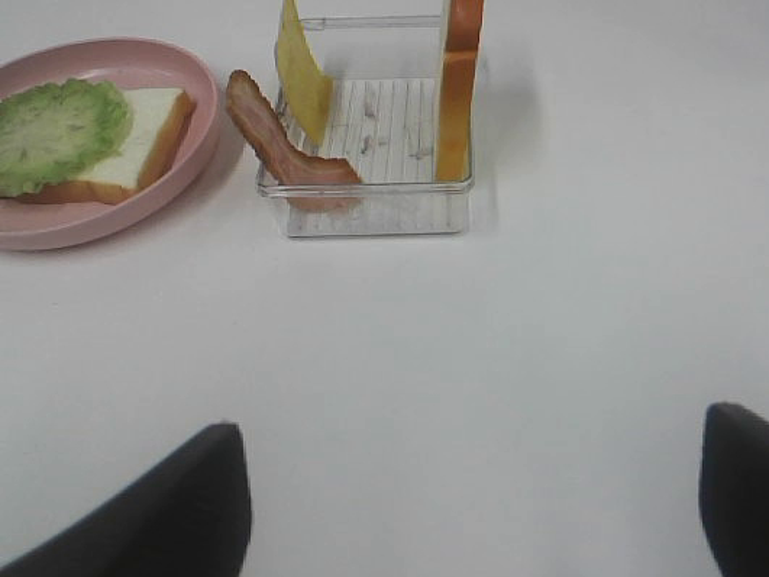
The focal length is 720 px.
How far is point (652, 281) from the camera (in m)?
0.444
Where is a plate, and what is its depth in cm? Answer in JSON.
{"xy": [133, 63], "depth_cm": 57.7}
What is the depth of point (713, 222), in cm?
47.6
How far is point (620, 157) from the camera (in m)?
0.518
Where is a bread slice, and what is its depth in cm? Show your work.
Location: (123, 174)
Endpoints: (75, 201), (185, 91)
Size in the image = √((185 - 75)² + (201 - 91)²) = 156 px
True size ≈ 11.3 cm
Depth = focal length · true size / size in the image = 720 · 11.3 / 156 = 52.2 cm
